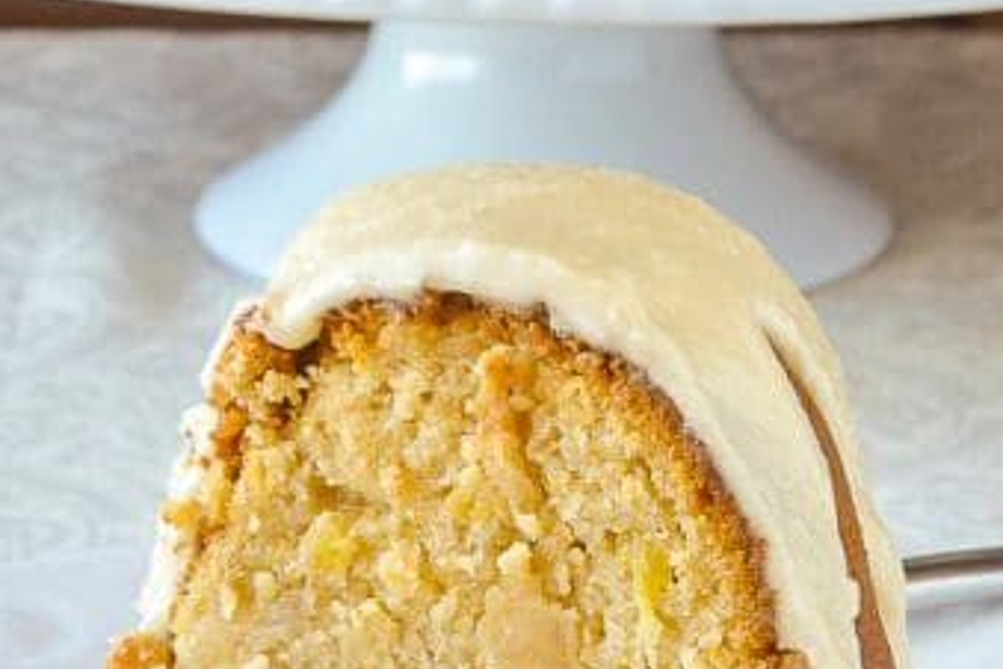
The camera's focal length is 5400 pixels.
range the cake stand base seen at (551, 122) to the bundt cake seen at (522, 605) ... 340 millimeters
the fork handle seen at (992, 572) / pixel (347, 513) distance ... 114 millimeters
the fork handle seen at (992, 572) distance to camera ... 737 millimeters
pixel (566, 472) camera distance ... 647 millimeters
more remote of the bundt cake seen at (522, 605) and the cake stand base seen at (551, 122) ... the cake stand base
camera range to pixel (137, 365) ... 913 millimeters
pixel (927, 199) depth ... 1014 millimeters
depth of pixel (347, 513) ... 663 millimeters
